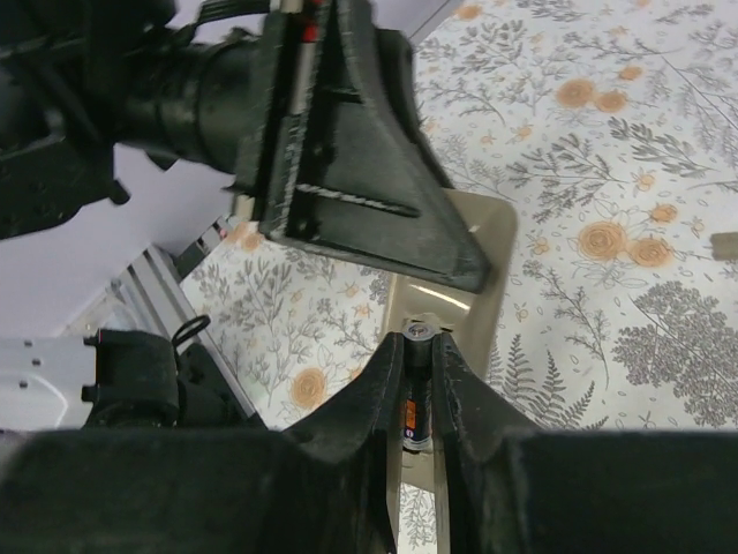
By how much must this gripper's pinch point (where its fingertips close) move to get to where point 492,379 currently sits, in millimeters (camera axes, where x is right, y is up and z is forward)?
(88, -65, 257)

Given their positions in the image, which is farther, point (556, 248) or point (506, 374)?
point (556, 248)

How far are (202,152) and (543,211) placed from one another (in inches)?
12.84

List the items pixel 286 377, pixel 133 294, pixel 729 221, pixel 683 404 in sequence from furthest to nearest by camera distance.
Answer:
1. pixel 133 294
2. pixel 286 377
3. pixel 729 221
4. pixel 683 404

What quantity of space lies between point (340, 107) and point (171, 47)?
3.65 inches

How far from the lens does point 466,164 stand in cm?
52.5

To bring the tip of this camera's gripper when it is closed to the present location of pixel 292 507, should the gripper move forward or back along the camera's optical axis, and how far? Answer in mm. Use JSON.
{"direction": "back", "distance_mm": 112}

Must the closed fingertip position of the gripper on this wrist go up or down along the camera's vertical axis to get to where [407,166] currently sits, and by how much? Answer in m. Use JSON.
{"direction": "up", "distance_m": 0.061}

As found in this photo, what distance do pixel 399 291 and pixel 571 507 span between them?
0.179m

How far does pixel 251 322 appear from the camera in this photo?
1.855ft

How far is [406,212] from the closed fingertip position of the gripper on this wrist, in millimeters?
61

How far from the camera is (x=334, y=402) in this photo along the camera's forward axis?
93mm

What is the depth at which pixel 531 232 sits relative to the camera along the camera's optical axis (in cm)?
45.2

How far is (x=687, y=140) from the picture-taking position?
0.418 meters

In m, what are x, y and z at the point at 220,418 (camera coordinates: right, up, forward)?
(-0.141, -0.136, 0.495)

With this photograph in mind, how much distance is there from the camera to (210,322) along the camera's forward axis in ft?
1.952

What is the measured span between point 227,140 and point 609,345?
31.2cm

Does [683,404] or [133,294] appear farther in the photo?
[133,294]

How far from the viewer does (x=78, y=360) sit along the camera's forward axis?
393mm

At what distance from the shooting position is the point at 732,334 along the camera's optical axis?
33.4 cm

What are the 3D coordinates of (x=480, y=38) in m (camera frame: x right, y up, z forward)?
(0.138, 0.295, 0.608)

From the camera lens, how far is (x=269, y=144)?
0.646 ft

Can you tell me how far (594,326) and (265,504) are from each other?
401mm

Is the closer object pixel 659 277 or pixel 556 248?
pixel 659 277

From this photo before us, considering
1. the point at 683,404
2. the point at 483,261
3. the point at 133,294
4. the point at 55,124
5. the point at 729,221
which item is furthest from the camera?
the point at 133,294

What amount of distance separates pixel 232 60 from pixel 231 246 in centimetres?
44.2

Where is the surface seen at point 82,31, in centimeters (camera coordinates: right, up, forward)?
(-11.6, 10.0, 21.6)
